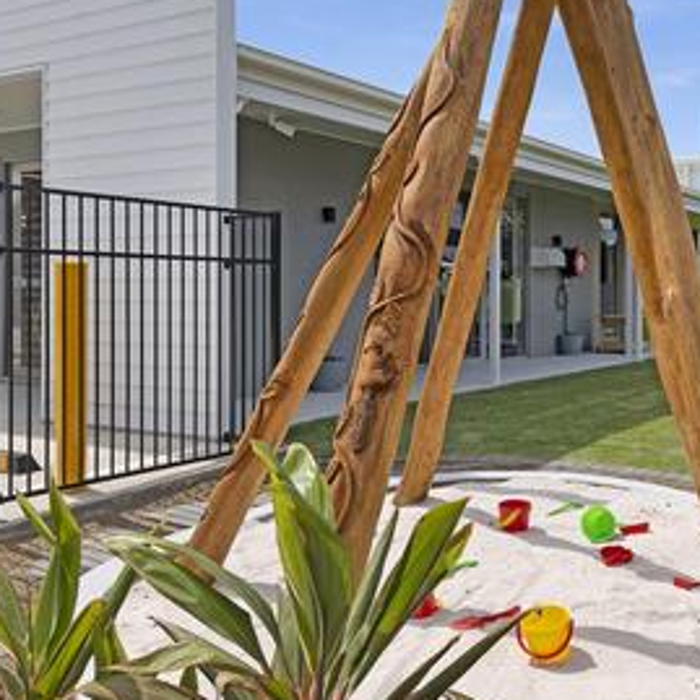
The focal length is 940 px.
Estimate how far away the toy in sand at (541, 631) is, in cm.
276.2
